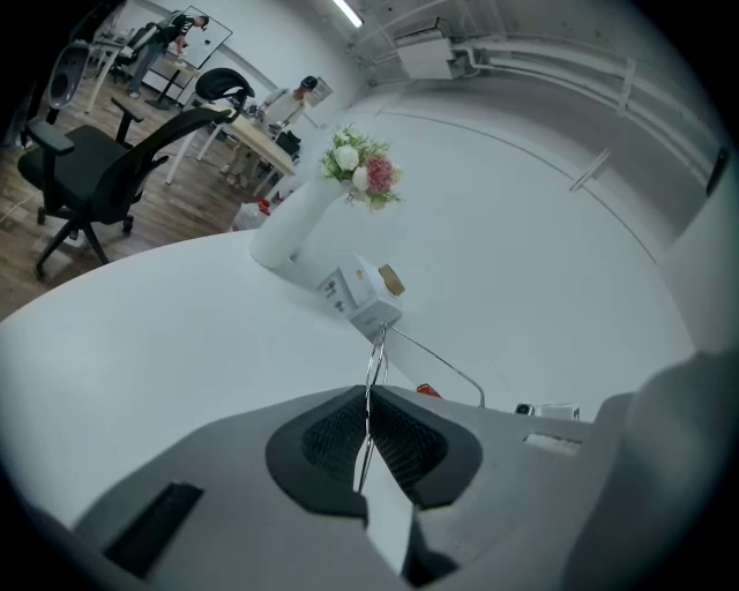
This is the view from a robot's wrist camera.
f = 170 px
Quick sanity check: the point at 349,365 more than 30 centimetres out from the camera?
Yep

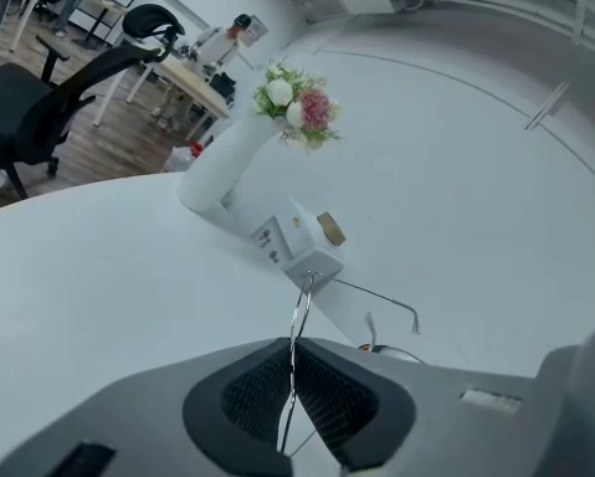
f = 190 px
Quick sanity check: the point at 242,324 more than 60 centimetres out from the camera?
Nope

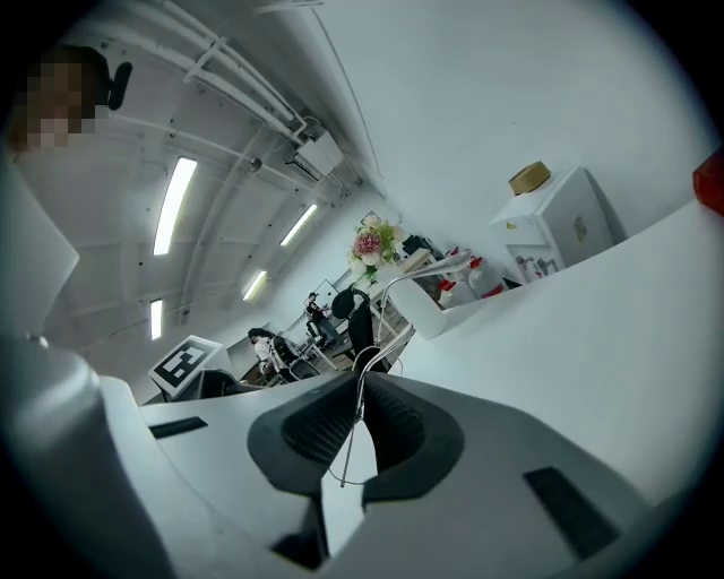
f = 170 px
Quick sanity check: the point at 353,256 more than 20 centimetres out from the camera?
Yep

